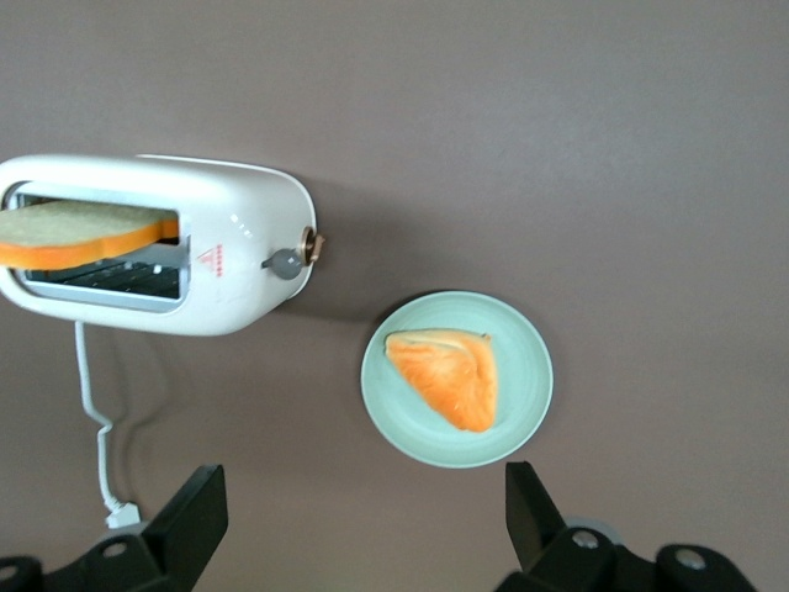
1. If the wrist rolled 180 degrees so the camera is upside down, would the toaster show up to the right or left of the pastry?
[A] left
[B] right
B
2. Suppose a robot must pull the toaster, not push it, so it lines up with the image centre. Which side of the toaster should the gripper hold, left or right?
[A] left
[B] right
B
